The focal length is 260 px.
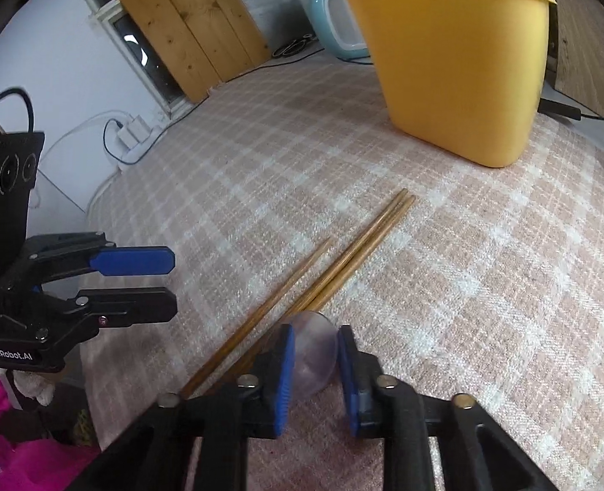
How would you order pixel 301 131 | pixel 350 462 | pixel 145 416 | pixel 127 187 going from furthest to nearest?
pixel 127 187
pixel 301 131
pixel 350 462
pixel 145 416

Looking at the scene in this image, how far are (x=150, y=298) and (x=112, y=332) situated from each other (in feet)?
0.522

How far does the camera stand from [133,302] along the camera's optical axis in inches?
4.02

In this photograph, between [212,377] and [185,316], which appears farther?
[185,316]

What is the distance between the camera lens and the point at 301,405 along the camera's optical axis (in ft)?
0.368

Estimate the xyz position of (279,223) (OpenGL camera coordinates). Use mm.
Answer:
(-16, 16, -186)

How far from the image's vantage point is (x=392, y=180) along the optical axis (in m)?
0.170

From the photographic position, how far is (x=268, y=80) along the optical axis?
407 millimetres

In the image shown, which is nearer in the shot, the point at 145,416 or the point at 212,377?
the point at 145,416

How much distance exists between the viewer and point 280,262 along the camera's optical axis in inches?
6.54

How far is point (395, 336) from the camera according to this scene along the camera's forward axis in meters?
0.116

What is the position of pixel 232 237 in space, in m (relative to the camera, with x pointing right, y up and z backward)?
(-0.054, 0.007, -0.196)

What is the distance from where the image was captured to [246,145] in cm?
27.3

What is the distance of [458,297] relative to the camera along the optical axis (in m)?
0.113

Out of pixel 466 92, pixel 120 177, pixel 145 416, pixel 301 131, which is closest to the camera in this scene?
pixel 145 416

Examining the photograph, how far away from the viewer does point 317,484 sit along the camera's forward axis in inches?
3.34

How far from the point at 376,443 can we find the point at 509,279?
0.107 m

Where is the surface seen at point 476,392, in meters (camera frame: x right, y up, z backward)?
(0.080, -0.066, -0.084)

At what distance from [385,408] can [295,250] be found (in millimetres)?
115

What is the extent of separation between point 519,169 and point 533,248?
70 mm

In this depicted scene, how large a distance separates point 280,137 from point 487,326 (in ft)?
0.806

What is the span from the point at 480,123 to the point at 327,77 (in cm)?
27.0

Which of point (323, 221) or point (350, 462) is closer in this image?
point (350, 462)
